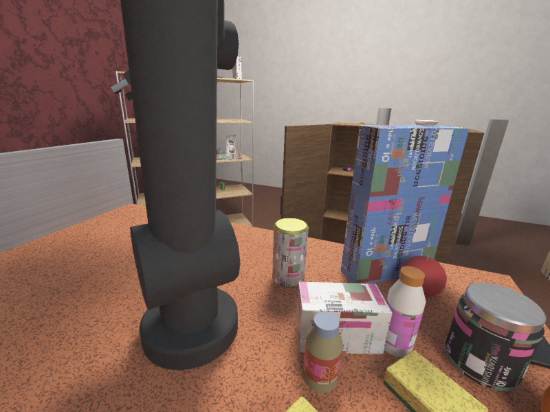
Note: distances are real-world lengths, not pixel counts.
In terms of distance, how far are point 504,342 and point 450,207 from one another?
1.35 metres

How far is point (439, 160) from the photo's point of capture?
498mm

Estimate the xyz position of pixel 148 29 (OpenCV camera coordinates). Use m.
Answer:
(-0.103, -0.144, 0.225)

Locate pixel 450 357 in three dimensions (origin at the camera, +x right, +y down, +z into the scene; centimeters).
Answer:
(24.5, 21.1, 38.3)

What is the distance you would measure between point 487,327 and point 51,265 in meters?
0.77

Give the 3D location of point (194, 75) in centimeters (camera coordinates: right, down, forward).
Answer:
(-7.3, -11.9, 25.0)

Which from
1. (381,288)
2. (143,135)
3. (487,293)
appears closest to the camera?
(143,135)

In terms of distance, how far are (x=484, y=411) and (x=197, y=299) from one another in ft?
1.15

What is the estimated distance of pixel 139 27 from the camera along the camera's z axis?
225 mm

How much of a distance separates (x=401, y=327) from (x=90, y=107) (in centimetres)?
269.1

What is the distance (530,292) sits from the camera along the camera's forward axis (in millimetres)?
1608

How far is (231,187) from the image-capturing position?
7.921ft

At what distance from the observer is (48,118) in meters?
1.98

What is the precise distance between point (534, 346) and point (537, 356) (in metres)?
0.11

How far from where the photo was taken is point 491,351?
1.096 feet

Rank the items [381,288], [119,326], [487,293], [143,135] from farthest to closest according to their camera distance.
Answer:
1. [381,288]
2. [119,326]
3. [487,293]
4. [143,135]

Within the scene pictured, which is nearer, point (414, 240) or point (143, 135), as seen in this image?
point (143, 135)

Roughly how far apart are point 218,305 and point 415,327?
286mm

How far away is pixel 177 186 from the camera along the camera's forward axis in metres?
0.29

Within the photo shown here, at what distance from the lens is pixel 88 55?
7.103ft

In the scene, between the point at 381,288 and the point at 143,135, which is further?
the point at 381,288

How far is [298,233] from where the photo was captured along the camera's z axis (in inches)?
19.39
